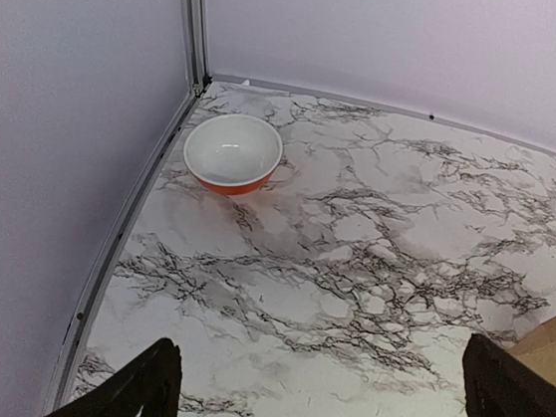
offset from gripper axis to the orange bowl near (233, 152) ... left 11.1 cm / down 5.2 cm
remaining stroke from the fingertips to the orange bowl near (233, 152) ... 33.8 cm
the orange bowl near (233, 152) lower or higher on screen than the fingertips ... higher
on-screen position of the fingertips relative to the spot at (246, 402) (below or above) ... above
